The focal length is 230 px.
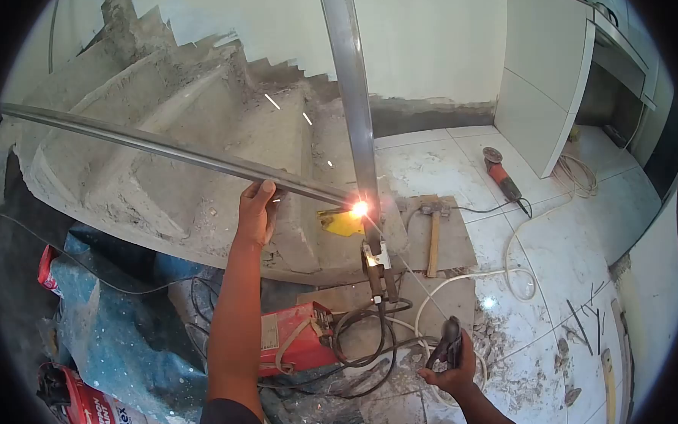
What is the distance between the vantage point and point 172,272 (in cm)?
80.8

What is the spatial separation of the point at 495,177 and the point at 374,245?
0.710m

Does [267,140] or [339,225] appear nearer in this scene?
[339,225]

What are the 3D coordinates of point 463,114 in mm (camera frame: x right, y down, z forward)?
(683, -535, 1076)

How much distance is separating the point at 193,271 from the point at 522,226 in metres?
1.351

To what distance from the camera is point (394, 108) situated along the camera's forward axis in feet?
3.400

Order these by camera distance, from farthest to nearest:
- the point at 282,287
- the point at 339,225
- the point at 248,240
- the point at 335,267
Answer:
the point at 282,287, the point at 335,267, the point at 339,225, the point at 248,240

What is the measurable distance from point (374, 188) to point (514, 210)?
2.426 feet

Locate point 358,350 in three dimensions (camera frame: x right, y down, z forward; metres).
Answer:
(0.056, 0.395, 0.582)

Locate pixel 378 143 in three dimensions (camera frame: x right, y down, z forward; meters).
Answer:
(0.193, -0.337, 1.112)

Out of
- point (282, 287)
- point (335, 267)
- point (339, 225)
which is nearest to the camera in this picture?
point (339, 225)

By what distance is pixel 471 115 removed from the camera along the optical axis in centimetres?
107.5

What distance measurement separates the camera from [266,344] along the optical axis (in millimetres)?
445

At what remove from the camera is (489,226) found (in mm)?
739

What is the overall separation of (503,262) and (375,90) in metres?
0.891

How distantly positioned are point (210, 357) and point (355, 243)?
43.8cm

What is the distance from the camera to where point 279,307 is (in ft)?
2.288

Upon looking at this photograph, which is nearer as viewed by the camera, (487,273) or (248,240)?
(248,240)

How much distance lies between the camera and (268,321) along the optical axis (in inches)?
19.16

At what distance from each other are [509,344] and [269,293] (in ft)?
2.653

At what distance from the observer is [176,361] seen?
467 millimetres

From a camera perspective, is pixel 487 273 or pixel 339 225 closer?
pixel 339 225

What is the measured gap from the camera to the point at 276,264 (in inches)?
22.50
